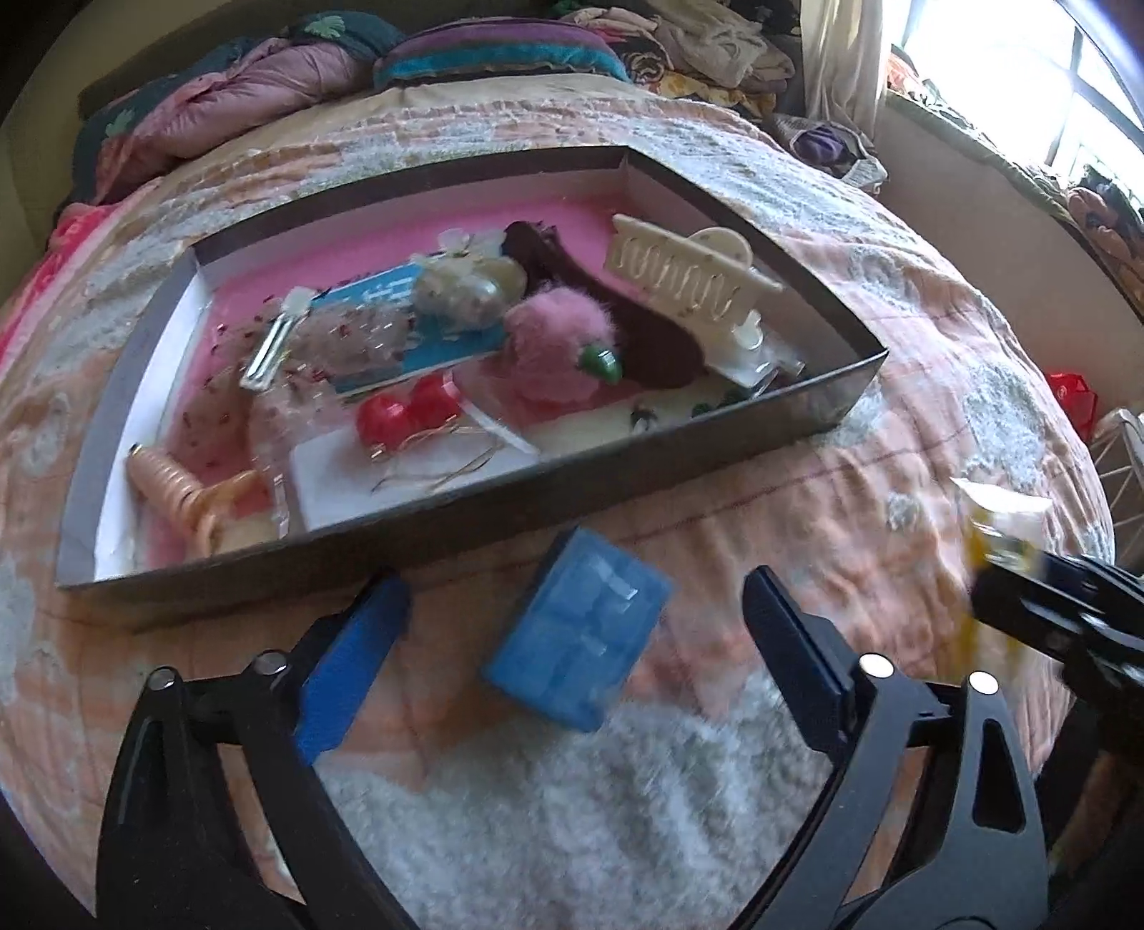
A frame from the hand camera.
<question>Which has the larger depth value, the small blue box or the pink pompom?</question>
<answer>The pink pompom is the more distant one.</answer>
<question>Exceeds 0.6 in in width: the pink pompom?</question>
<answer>yep</answer>
